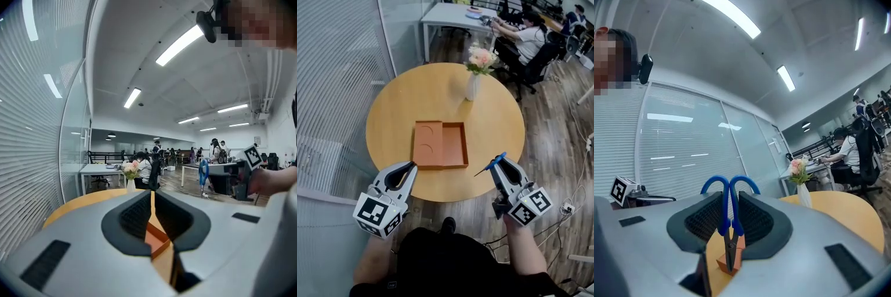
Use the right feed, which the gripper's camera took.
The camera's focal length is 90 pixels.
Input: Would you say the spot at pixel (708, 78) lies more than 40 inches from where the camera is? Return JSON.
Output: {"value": true}
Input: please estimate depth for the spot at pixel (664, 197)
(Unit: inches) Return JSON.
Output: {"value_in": 6.8}
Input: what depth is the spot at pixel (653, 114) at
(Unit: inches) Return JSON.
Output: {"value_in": 23.0}
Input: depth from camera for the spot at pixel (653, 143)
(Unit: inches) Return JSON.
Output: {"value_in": 21.0}
